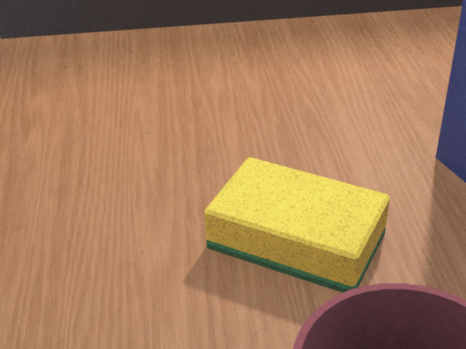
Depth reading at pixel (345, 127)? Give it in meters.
0.552
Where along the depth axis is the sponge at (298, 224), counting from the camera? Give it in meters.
0.418
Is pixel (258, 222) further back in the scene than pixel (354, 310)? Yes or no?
Yes
